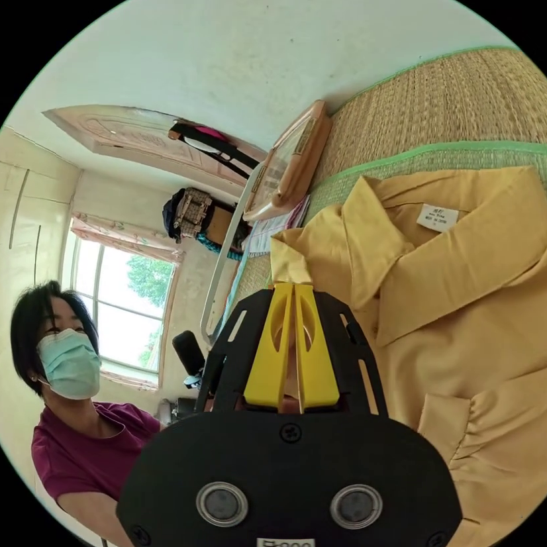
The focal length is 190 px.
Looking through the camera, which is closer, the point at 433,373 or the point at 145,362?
the point at 433,373

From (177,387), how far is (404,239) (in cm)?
463.3

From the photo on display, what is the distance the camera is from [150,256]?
2774mm

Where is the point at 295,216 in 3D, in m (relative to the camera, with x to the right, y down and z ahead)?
(0.054, -0.150, 0.472)

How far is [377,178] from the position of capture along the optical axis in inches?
9.80

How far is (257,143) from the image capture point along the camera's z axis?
84.3 centimetres

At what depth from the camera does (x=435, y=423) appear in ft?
0.27

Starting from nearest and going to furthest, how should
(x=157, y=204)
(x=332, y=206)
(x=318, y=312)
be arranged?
(x=318, y=312), (x=332, y=206), (x=157, y=204)

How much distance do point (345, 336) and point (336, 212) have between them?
247 millimetres

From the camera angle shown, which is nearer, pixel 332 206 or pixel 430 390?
pixel 430 390

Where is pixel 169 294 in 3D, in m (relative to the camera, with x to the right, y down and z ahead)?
(-1.914, 0.353, 3.138)

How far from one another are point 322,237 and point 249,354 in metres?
0.29

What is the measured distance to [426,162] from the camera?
0.16 m

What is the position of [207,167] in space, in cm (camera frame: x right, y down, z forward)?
(-67.0, -104.7, 164.4)

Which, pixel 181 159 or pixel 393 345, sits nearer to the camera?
pixel 393 345

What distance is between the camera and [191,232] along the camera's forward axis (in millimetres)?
2205

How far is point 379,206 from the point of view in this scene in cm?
18.6

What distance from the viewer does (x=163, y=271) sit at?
3104 mm

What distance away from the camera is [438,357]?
0.354 feet

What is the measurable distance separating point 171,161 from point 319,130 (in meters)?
1.91

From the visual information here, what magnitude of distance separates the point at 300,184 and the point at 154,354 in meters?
4.28

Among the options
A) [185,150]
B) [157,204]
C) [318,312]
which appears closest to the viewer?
[318,312]

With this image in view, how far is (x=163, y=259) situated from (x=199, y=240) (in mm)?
1005
